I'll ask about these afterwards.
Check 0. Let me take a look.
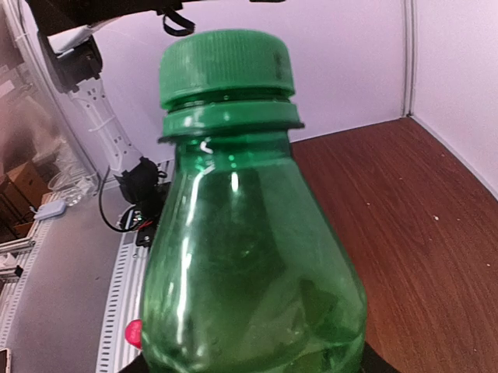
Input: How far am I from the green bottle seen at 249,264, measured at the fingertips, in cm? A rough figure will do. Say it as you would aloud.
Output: five centimetres
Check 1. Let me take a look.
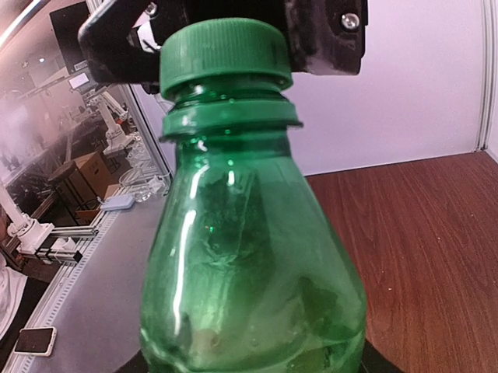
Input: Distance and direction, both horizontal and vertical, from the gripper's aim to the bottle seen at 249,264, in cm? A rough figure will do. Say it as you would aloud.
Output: zero centimetres left, then six centimetres up
